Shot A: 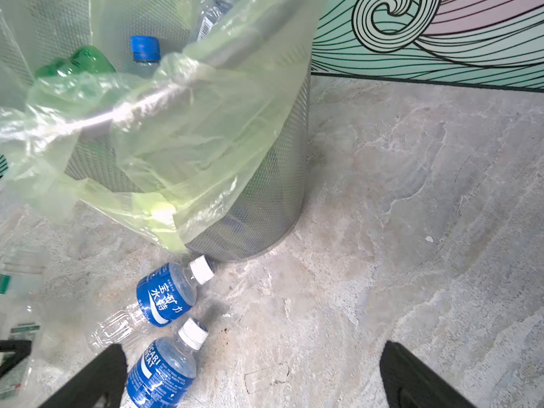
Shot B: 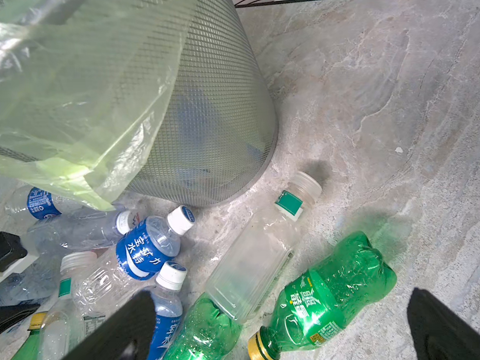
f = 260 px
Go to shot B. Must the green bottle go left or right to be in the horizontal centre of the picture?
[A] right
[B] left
[B] left
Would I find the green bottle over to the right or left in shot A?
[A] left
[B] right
[A] left
